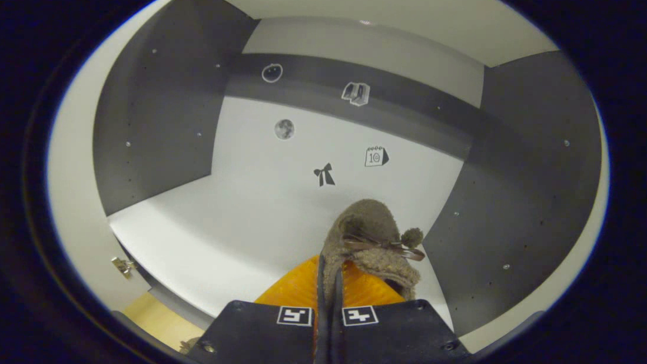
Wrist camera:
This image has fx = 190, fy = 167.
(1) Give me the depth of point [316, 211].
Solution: 0.360 m
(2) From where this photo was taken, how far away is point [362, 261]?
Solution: 0.118 m
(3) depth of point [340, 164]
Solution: 0.319 m
